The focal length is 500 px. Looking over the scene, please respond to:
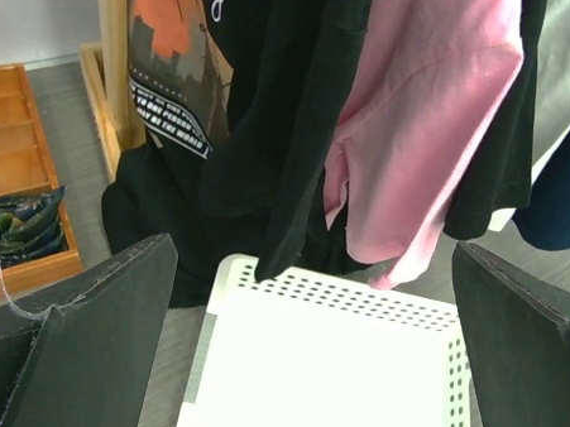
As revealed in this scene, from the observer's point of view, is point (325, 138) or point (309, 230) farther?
point (309, 230)

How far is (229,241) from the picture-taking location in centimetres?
49.8

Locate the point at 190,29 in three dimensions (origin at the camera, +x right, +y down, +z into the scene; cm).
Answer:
(-7.7, -15.1, 40.5)

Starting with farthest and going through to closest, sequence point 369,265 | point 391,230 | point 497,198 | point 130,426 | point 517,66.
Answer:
1. point 369,265
2. point 391,230
3. point 497,198
4. point 517,66
5. point 130,426

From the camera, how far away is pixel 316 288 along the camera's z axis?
53.5 centimetres

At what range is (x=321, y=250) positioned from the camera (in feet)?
1.683

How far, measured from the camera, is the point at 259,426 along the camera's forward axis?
50.1 centimetres

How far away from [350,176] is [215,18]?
167 mm

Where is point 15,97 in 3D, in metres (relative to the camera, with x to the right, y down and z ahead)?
(-0.328, -0.142, 0.618)

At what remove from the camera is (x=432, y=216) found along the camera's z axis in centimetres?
31.5

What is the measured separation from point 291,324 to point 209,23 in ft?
1.107

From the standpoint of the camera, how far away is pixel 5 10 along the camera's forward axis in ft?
1.946

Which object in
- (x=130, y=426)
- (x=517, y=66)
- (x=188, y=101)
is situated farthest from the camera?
(x=188, y=101)

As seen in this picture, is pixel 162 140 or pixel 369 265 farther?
pixel 369 265

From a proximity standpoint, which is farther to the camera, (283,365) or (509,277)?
(283,365)

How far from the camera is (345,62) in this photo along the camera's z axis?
227 mm

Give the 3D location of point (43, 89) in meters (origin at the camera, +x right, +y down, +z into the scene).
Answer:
(-0.306, -0.159, 0.642)

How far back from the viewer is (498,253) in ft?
2.233

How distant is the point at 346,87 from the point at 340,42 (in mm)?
25

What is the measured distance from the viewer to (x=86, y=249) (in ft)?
1.827

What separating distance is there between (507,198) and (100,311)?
29.4cm

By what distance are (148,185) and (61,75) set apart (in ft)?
0.895

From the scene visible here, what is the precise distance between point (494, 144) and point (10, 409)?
0.276m
